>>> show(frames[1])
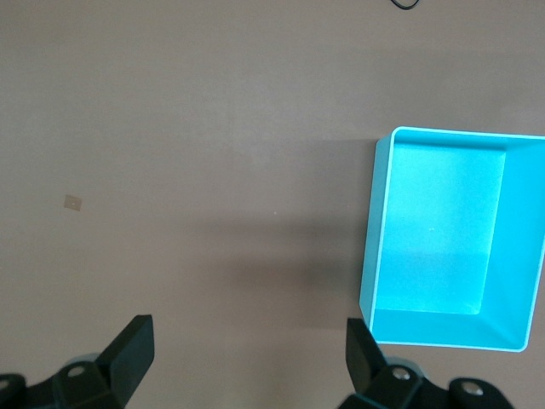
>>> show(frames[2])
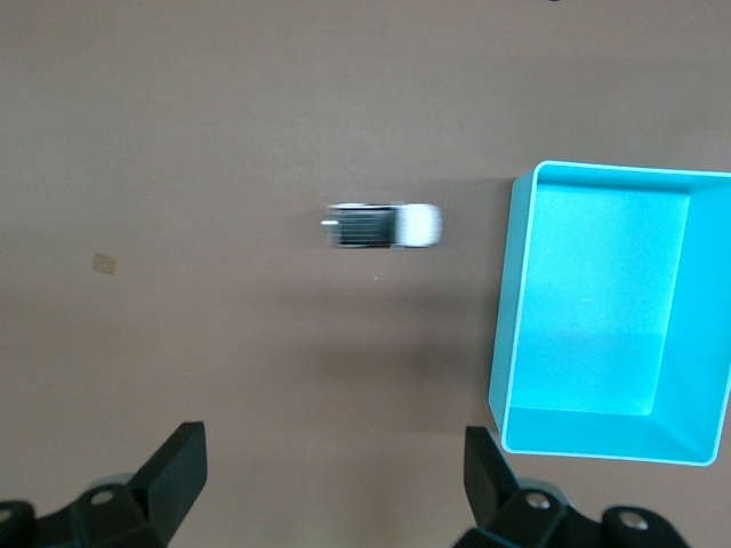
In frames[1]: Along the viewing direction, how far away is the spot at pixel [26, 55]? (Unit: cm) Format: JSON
{"answer_cm": 53.7}
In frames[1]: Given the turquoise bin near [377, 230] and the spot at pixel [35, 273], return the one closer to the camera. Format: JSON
{"answer": "turquoise bin near [377, 230]"}
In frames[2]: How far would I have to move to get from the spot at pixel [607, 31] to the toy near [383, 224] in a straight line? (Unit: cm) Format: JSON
{"answer_cm": 34.9}
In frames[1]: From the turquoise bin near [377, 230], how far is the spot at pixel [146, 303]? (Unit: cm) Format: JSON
{"answer_cm": 42.0}
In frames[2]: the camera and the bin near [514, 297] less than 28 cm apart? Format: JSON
{"answer": false}
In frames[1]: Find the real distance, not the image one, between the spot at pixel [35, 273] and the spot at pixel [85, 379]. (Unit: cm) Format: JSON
{"answer_cm": 61.2}
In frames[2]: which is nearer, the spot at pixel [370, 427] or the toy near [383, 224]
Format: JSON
{"answer": "toy near [383, 224]"}
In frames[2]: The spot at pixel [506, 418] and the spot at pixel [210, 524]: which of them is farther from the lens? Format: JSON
{"answer": "spot at pixel [210, 524]"}
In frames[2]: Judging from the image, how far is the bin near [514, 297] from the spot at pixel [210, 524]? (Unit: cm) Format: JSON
{"answer_cm": 52.3}
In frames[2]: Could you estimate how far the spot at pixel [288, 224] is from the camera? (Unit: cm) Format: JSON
{"answer_cm": 55.6}
